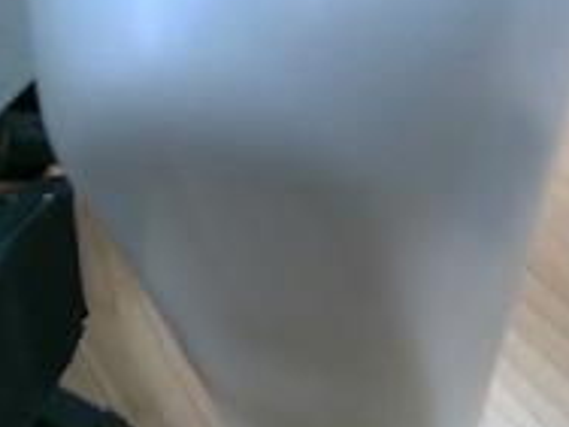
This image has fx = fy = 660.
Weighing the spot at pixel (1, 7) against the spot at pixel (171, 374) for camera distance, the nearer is the spot at pixel (1, 7).
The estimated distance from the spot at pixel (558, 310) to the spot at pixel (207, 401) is 12.3 cm.
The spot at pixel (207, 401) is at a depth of 22.3 cm.
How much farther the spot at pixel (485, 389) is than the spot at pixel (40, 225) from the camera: 12.8 cm.
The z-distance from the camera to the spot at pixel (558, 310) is 22.7 cm.
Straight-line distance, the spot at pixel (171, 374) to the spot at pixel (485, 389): 10.4 cm.
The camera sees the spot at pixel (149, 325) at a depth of 24.2 cm.
